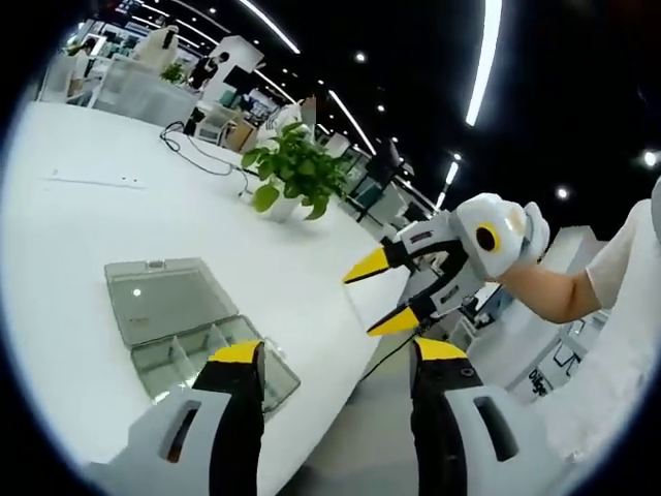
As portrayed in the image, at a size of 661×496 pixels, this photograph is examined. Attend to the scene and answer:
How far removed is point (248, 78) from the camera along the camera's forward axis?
8.762ft

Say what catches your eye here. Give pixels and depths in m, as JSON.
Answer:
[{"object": "box", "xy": [165, 305], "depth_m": 0.192}]

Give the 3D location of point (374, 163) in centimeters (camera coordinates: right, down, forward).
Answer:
(36.8, -78.2, 194.2)

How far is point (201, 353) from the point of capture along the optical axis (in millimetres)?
202

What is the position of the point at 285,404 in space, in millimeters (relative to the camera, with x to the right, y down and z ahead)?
(-65, 204, 222)

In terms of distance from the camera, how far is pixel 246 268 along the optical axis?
40.4 centimetres

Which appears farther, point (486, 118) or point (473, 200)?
point (486, 118)

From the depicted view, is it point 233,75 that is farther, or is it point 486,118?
point 233,75

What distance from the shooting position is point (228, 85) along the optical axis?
100.43 inches

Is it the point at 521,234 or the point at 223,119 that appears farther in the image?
the point at 223,119

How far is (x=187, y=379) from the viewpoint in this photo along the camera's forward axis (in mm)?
162

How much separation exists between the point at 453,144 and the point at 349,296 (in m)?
4.224

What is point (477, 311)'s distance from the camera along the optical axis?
8.037 ft

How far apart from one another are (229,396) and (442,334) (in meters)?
3.054

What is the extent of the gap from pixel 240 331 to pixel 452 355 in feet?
0.807

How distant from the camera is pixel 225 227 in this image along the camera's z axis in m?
0.460

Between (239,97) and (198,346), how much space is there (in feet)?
12.939

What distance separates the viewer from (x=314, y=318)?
424mm
